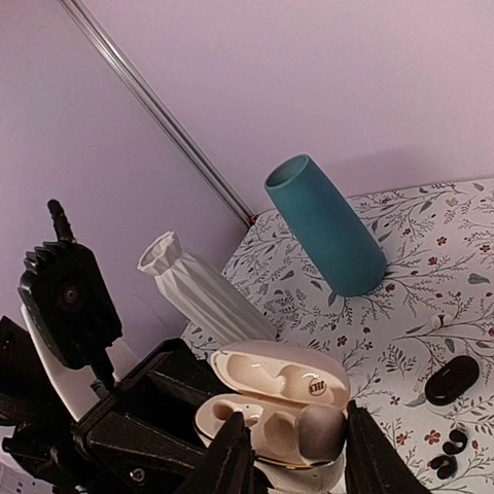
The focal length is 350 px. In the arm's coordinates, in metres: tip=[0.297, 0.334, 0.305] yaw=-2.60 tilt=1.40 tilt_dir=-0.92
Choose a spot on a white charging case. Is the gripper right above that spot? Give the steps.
White charging case: at (276, 380)
Spot straight below the gripper: (297, 424)
Offset right in the image ≈ -0.008 m
Offset up in the image ≈ 0.019 m
Image right, in the arm's axes = (cos(yaw), sin(yaw)) = (cos(-2.60), sin(-2.60)) = (-0.857, -0.516)
Image up, in the arm's axes = (-sin(yaw), cos(yaw)) = (0.516, -0.857)
Move = offset right * image right + offset up * image up = -0.008 * (-0.857, -0.516) + 0.019 * (0.516, -0.857) = (0.017, -0.012) m
New position = tip + move = (0.297, 0.334) + (0.017, -0.012) = (0.314, 0.322) m
Distance to move = sqrt(0.017^2 + (-0.012)^2) = 0.021 m
Lined up (within 0.02 m)? 0.021 >= 0.02, so no
